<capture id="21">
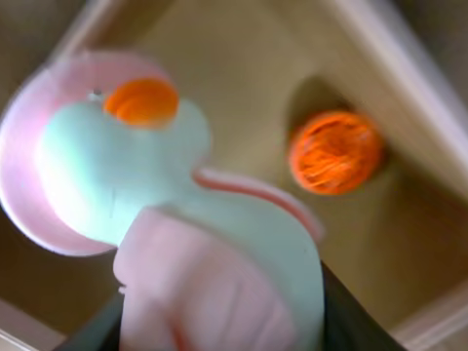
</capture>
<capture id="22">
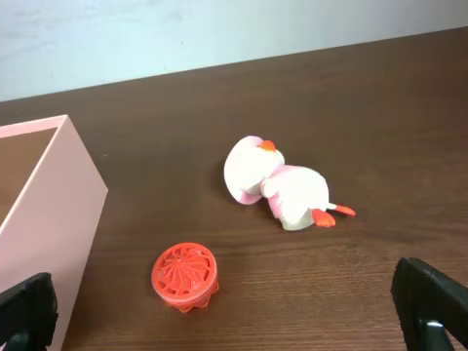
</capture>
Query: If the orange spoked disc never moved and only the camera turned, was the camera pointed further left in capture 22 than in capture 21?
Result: no
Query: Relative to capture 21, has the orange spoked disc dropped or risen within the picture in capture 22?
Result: dropped
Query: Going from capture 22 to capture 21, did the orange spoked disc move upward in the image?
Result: yes
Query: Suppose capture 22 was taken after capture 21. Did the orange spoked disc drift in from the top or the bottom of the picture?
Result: the top
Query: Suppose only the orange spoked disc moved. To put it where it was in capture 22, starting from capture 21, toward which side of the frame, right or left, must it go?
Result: left
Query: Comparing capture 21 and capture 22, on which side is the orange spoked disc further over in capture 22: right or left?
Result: left
